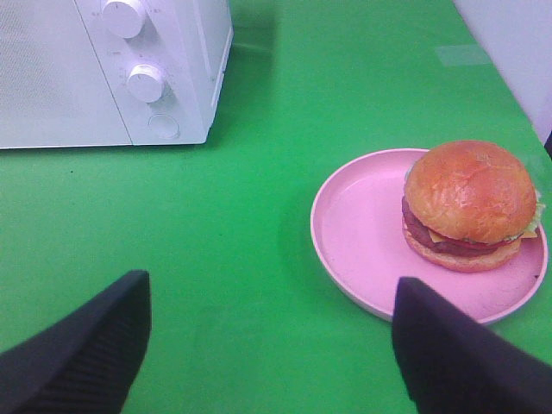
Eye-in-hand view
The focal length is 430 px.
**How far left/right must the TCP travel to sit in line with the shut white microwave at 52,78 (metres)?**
left: 0.231 metres

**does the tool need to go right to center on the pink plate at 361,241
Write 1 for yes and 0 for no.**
1

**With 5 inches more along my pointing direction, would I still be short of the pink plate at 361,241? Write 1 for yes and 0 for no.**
1

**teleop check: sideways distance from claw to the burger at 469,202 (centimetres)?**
right: 15.0 centimetres

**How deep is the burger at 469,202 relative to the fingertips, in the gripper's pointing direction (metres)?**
0.199 metres

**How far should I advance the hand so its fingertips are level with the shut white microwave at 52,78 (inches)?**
14.9 inches

